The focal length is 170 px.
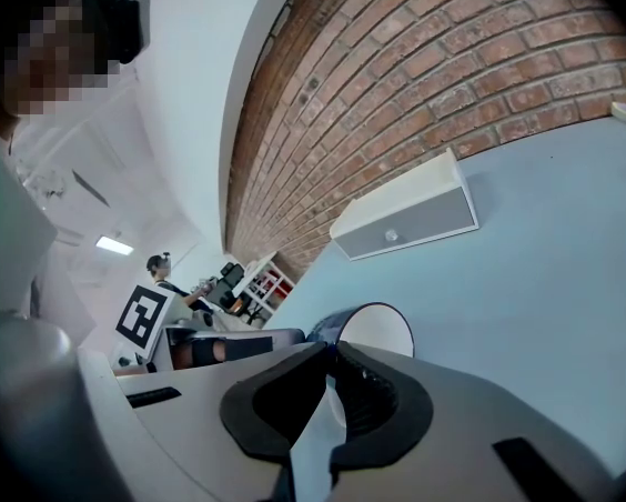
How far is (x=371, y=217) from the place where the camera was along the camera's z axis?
0.836 ft

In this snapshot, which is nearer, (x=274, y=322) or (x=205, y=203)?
(x=274, y=322)

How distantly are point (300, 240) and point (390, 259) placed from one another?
0.98 m

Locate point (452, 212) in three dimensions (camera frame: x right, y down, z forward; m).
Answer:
(0.170, -0.050, 0.166)

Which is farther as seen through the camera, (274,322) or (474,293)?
(274,322)

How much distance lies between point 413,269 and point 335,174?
1.766ft

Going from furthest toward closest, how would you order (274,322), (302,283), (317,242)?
(317,242), (302,283), (274,322)

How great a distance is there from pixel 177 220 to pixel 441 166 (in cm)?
503.8

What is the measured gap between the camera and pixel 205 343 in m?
0.12

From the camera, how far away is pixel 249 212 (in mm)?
1430

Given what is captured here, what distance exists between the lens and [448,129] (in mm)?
287

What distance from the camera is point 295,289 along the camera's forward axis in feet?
1.54

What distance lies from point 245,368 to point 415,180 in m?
0.30

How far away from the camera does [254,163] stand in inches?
34.90

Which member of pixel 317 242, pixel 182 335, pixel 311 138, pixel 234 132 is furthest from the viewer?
pixel 317 242

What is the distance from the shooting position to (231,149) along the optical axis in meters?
0.83

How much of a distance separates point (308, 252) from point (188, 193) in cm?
178.8

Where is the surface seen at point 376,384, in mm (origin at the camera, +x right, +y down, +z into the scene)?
(28, 60, 59)

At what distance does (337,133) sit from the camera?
49.7cm

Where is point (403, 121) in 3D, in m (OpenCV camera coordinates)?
(0.232, -0.352, 0.351)

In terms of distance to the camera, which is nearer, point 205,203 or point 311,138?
point 311,138

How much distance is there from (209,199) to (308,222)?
42.42 inches

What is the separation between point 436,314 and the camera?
0.438 ft
